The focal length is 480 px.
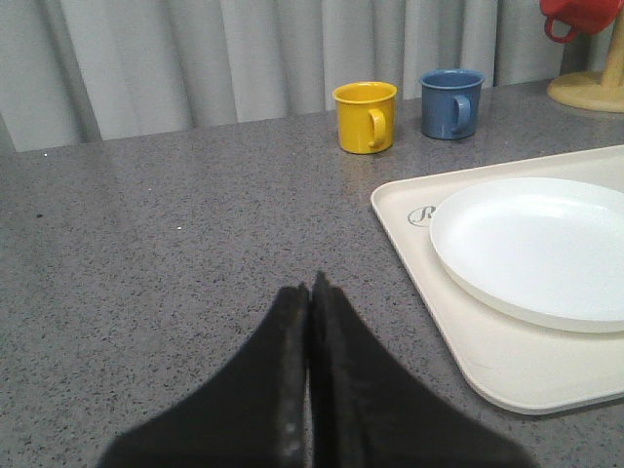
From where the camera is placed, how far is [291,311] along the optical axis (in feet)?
0.33

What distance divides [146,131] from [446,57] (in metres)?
0.48

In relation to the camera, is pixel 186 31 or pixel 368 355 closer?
pixel 368 355

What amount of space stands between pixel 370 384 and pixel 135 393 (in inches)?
10.92

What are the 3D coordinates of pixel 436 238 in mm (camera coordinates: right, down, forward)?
(104, 22, 403)

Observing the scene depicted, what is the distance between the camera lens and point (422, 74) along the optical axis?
746mm

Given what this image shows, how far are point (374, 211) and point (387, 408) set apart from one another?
0.39 meters

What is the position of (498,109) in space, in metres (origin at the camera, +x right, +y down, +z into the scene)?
(0.266, -0.147, 0.689)

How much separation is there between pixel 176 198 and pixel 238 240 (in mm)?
125

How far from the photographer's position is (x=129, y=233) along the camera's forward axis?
0.47m

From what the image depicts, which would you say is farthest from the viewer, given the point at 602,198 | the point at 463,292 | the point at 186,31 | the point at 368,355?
the point at 186,31

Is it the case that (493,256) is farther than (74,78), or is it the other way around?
(74,78)

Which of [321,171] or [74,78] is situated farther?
[74,78]

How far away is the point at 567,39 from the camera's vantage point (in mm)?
650

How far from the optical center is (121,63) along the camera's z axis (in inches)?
26.21

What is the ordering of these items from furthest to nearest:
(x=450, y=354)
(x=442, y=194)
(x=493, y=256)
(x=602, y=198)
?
1. (x=442, y=194)
2. (x=602, y=198)
3. (x=493, y=256)
4. (x=450, y=354)

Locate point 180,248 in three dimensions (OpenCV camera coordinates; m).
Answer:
(-0.122, 0.033, 0.444)

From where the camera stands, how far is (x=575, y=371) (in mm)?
290

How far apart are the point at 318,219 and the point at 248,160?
182 mm

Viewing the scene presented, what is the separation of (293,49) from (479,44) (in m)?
0.28

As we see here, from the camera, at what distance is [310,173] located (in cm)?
56.1

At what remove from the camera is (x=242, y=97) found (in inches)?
28.40

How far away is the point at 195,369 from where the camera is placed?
12.53 inches
